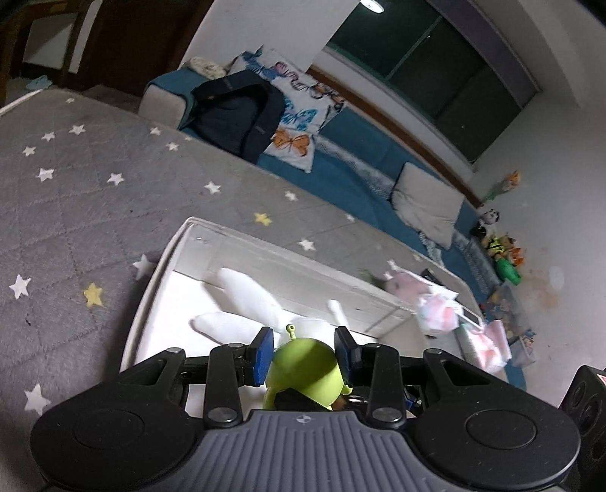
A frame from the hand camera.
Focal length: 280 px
* **point-to-point distance point column 415, row 97–point column 317, row 228 (cm):** 252
* **point column 415, row 97 depth (from camera) (cm):** 217
* **depth reading for point column 411, row 181 (cm):** 182
* **distance camera to point column 317, row 228 (cm):** 46
* **lens-to-point column 272, row 26 distance (cm):** 126
* **camera depth of point column 197, row 100 (cm):** 91
* **front-most of point column 255, row 142, point column 477, row 136:** point column 255, row 142
